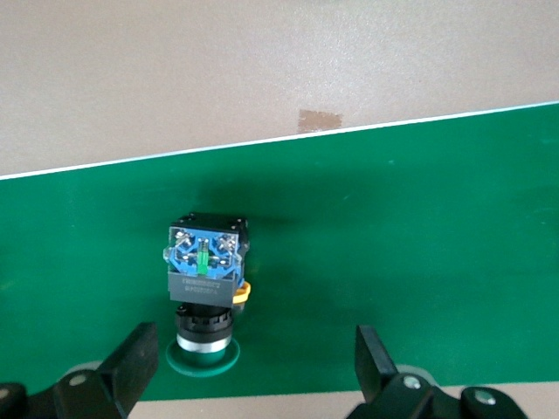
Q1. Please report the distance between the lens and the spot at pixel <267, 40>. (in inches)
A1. Depth: 8.8 inches.

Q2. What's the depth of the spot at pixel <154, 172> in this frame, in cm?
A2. 17.9 centimetres, roughly.

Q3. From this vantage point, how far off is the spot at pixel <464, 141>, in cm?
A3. 16.1 centimetres.

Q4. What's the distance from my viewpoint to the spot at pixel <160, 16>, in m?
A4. It's about 0.226 metres away.

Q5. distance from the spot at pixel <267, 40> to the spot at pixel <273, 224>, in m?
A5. About 0.128 metres, straight-line.

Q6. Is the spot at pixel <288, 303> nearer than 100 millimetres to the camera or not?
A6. No

